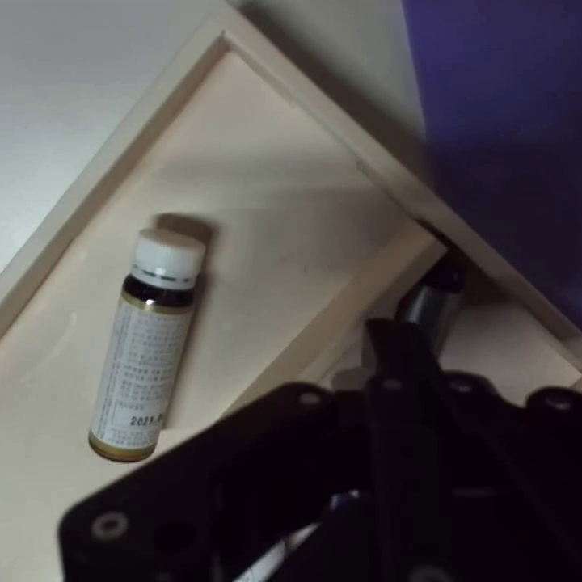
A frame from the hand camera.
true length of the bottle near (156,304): 0.079 meters
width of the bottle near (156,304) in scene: 0.023 meters
